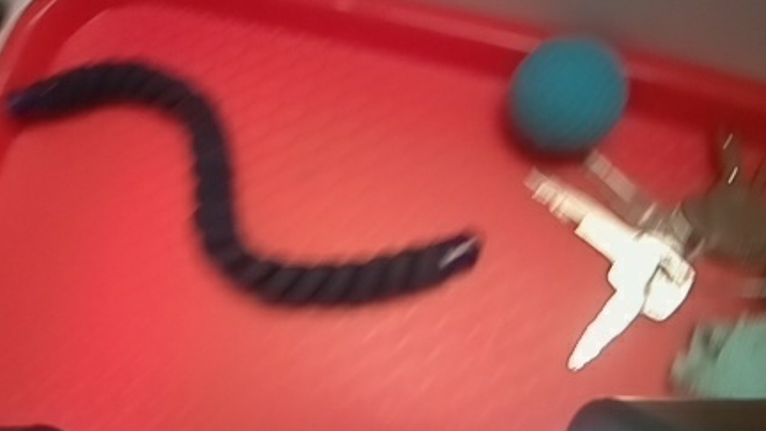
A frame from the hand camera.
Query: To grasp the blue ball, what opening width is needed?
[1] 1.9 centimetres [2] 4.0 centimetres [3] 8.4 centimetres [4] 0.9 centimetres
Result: 2
